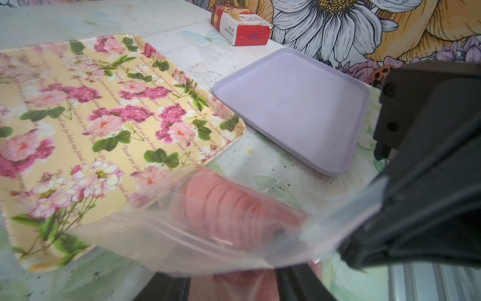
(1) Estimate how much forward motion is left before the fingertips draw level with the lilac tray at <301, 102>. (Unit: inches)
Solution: Approx. 10 inches.
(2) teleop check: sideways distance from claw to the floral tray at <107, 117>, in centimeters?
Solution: Left 15 centimeters.
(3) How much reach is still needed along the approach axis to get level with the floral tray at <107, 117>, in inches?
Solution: Approx. 5 inches.
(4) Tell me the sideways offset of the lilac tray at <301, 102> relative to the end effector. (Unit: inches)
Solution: Right 5 inches.
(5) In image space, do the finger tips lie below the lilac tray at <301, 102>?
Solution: Yes.
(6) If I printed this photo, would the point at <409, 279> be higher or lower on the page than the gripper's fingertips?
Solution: Lower.
